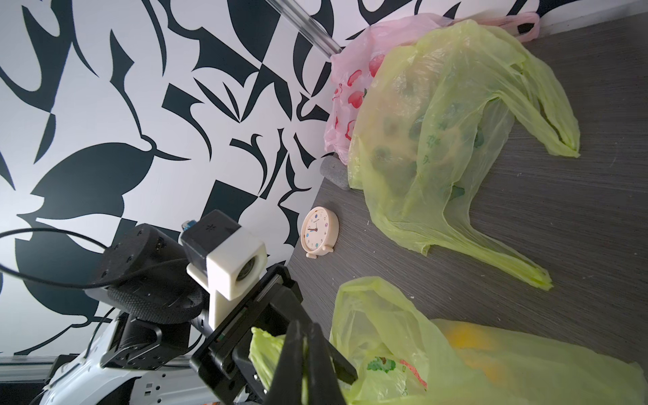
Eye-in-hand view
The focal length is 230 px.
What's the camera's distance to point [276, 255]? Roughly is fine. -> Its depth is about 79 centimetres.
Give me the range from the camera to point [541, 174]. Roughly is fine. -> Estimated at 31 centimetres.
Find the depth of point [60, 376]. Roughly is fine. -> Its depth is about 29 centimetres.
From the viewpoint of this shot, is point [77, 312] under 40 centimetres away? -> Nope.
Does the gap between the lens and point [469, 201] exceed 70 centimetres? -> Nope.
